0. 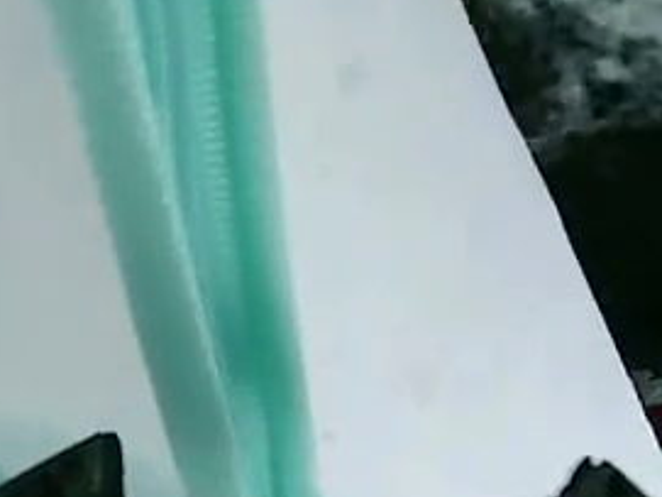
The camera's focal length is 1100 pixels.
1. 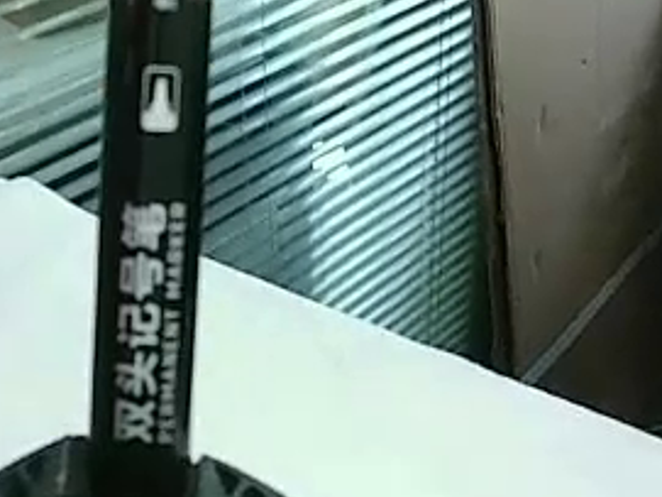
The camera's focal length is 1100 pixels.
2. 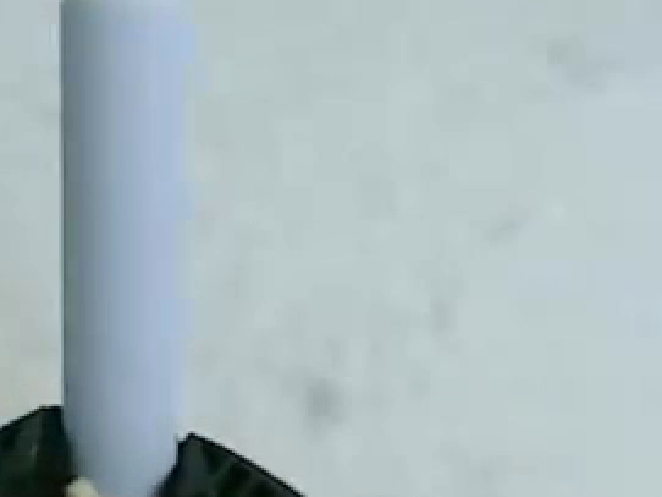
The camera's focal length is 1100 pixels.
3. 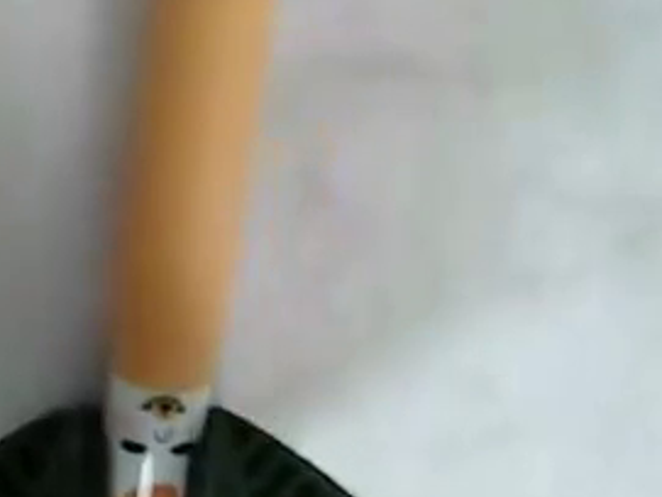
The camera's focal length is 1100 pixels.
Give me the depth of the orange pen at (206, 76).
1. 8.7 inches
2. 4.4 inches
2.
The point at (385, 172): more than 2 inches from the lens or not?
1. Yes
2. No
1.
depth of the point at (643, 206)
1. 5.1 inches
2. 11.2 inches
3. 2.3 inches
1.
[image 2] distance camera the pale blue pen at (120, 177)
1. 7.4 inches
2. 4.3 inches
2.
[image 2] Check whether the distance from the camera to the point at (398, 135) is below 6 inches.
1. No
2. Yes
1.
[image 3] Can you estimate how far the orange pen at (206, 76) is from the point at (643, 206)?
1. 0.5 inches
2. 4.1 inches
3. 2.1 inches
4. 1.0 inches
3.
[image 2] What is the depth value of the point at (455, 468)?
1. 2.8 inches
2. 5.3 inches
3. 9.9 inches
3.
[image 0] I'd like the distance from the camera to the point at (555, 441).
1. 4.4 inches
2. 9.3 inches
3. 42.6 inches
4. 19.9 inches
4.
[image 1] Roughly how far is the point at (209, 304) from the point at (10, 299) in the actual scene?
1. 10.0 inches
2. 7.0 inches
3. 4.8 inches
3.
